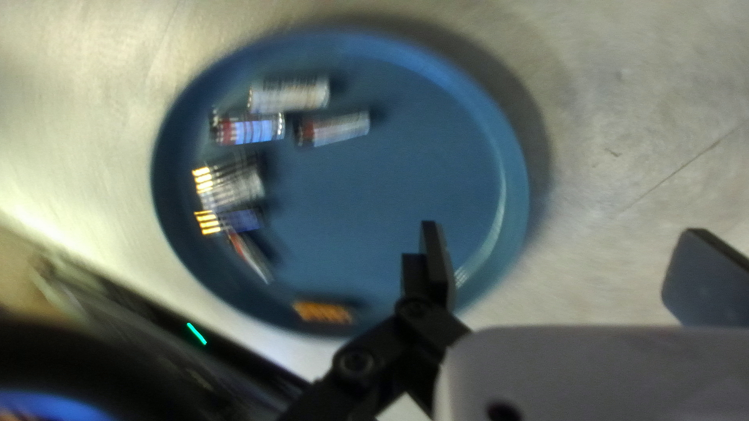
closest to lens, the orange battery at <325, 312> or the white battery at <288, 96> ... white battery
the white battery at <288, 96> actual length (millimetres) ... 48
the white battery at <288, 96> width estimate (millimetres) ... 18
